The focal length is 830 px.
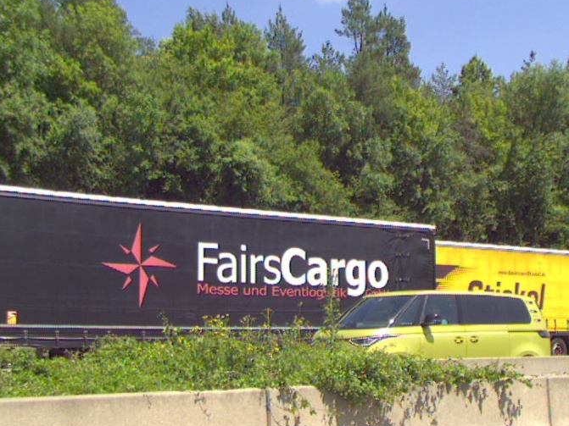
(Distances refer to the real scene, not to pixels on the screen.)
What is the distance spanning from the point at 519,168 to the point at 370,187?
9.90 m

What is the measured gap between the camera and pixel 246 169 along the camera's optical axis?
126ft

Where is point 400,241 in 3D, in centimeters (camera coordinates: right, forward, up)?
(308, 2244, -77)

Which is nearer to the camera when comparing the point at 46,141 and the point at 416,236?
the point at 416,236

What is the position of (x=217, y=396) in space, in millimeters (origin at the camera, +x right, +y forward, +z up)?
(-554, 6707, -1447)

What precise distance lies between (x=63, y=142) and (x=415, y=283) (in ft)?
62.4

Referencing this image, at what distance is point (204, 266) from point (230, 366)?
1119cm

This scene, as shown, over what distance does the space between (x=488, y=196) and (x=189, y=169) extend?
20199 millimetres

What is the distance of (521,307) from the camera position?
49.8ft

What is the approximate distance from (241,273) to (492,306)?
6.51 meters

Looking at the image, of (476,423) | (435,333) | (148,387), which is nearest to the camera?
(148,387)

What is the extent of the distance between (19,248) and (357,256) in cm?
864

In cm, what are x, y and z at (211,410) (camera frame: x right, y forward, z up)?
(-60, 669, -155)

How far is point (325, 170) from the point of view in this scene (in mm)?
44371

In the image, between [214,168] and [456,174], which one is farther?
[456,174]

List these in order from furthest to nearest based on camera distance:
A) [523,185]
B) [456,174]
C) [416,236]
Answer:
[523,185], [456,174], [416,236]

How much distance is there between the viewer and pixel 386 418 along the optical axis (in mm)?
7621

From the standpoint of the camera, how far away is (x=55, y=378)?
7627 mm

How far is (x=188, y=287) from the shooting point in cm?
1876

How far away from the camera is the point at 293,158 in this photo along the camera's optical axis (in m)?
42.1

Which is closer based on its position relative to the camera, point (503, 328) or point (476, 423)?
point (476, 423)

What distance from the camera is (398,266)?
72.9 feet

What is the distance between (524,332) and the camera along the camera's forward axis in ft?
49.0
